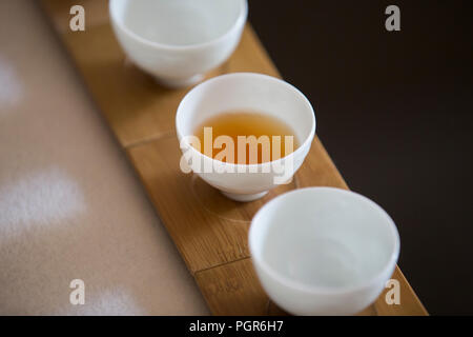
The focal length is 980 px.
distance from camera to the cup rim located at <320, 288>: 15.8 inches
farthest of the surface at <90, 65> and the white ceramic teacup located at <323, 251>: the surface at <90, 65>
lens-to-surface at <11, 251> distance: 18.3 inches
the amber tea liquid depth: 19.0 inches
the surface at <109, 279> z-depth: 17.9 inches
